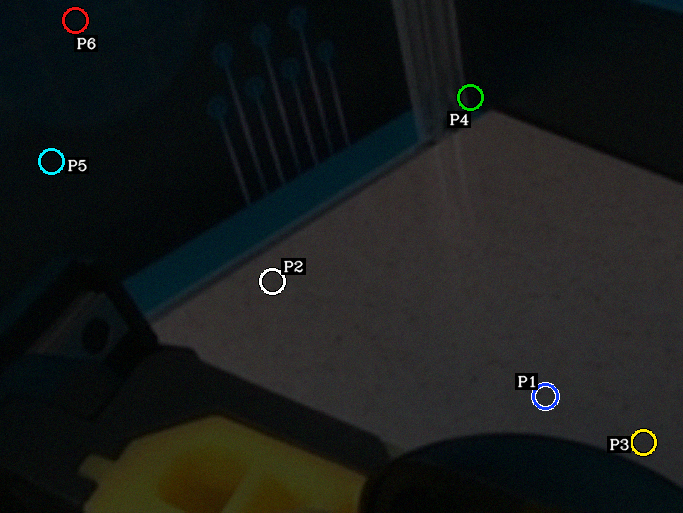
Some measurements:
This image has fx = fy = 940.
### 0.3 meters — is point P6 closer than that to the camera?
No

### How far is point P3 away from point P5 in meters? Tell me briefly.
About 0.450 meters.

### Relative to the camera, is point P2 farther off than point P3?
Yes

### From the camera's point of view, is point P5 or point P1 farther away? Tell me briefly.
Point P5, it's more distant.

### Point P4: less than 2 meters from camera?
Yes

